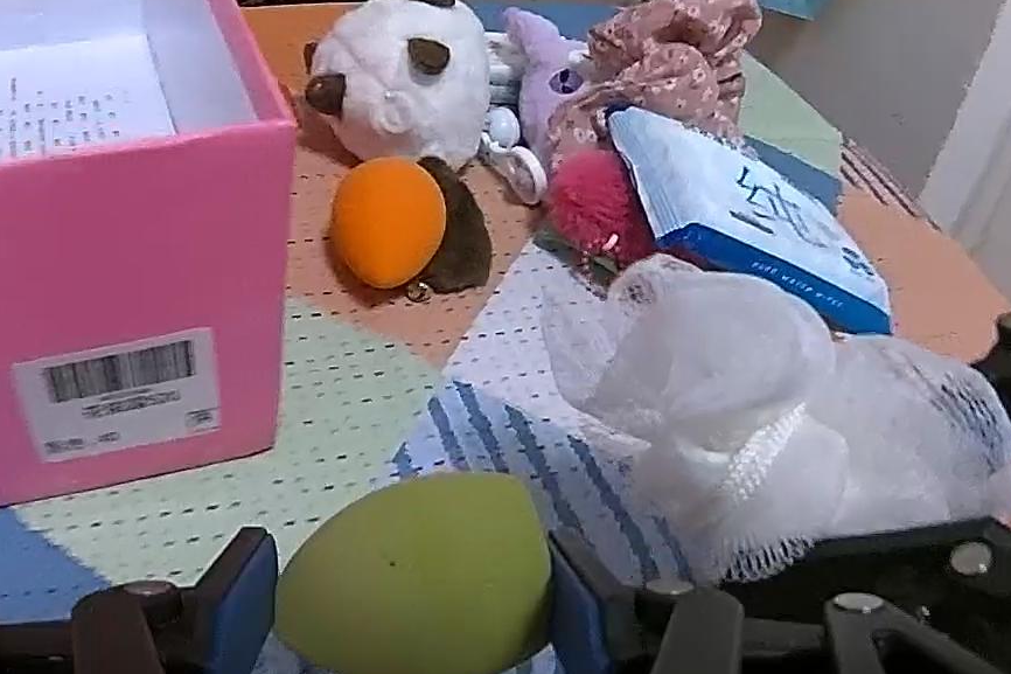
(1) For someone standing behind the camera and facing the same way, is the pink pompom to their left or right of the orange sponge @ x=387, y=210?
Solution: right
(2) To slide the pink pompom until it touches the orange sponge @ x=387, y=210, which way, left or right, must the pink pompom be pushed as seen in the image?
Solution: left
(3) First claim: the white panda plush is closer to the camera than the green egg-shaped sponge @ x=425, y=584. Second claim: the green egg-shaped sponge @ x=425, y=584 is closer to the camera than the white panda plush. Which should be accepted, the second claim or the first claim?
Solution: the second claim
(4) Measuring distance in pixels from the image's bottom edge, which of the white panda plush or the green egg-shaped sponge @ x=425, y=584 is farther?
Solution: the white panda plush
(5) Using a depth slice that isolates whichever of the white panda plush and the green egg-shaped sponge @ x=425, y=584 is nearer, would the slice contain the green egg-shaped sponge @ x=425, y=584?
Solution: yes
